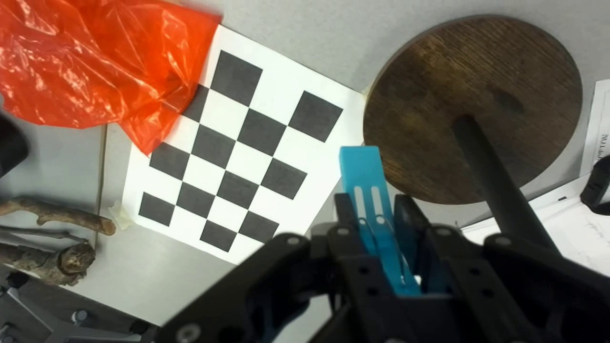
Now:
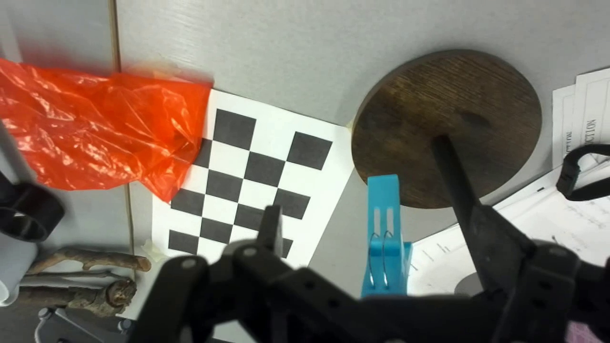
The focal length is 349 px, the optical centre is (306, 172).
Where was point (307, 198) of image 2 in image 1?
[303, 174]
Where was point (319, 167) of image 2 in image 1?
[323, 139]
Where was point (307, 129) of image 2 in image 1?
[317, 89]
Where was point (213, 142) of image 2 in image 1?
[210, 91]
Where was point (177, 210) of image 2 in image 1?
[156, 169]
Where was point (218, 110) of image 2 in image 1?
[222, 52]
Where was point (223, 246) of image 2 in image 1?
[202, 220]
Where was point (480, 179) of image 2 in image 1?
hidden
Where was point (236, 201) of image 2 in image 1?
[224, 167]
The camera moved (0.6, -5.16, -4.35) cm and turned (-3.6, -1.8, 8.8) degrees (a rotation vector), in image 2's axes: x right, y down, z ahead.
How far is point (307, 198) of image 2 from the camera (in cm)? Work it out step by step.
Same point in image 1: (303, 174)
Lens distortion: small
Without the rotation = (303, 174) rotated by (3.6, 1.8, -8.8) degrees = (313, 152)
Parallax in y = 152 - 198 = -46 px
Pixels from centre = 152 - 172 = -20 px
Depth = (focal length * move down - pixels from centre * move ahead) / parallax = (349 * (-5.16) - (-20) * (-4.35)) / (-46) = (-1800.84 - 87) / (-46) = -1887.84 / (-46) = 41.0 cm
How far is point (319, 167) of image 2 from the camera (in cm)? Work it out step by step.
Same point in image 1: (323, 139)
Lens distortion: small
Without the rotation = (323, 139) rotated by (3.6, 1.8, -8.8) degrees = (327, 114)
Parallax in y = 114 - 167 = -53 px
Pixels from centre = 114 - 172 = -58 px
Depth = (focal length * move down - pixels from centre * move ahead) / parallax = (349 * (-5.16) - (-58) * (-4.35)) / (-53) = (-1800.84 - 252.3) / (-53) = -2053.14 / (-53) = 38.7 cm
